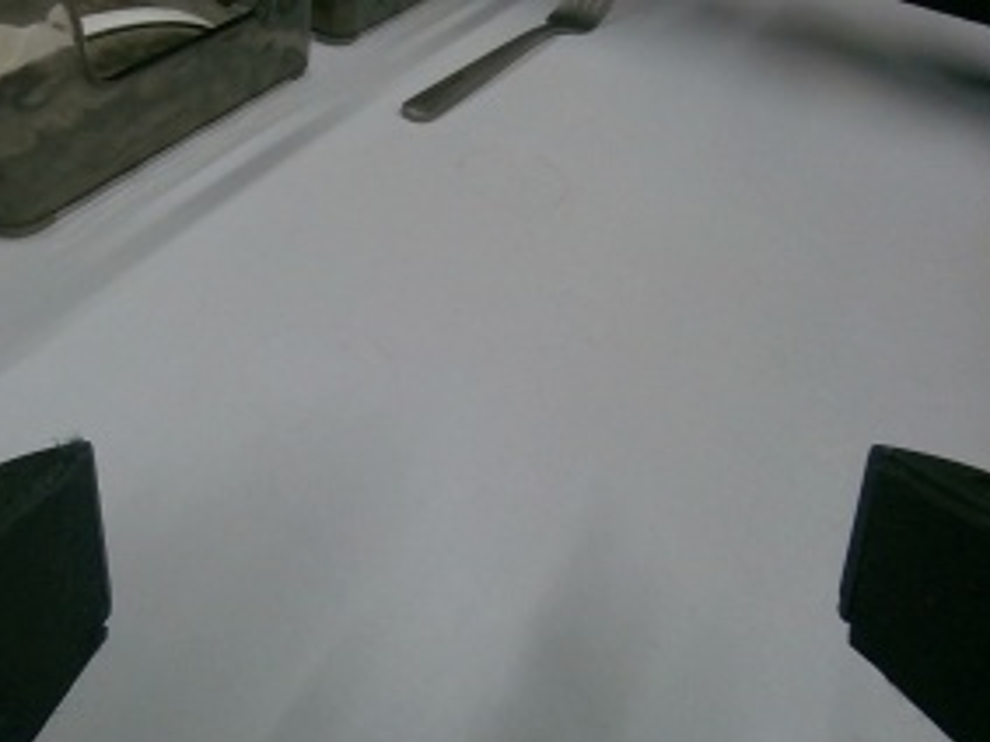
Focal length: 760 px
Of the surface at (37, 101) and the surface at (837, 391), the surface at (37, 101) is higher.
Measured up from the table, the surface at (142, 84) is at 2.7 centimetres.
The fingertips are 5.2 centimetres off the table.
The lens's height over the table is 14.1 centimetres.
